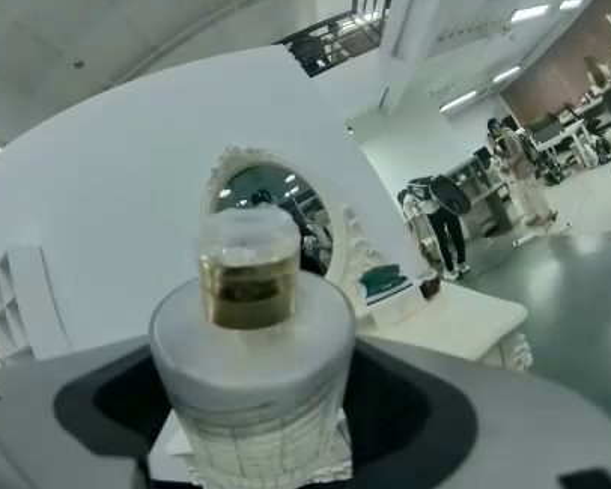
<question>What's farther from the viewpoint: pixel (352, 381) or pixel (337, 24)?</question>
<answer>pixel (337, 24)</answer>
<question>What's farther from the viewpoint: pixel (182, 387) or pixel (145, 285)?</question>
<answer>pixel (145, 285)</answer>
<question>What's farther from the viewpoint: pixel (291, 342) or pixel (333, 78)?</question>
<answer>pixel (333, 78)</answer>
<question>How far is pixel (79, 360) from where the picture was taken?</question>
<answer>5.1 centimetres</answer>
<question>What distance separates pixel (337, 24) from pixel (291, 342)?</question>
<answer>420.2 centimetres</answer>
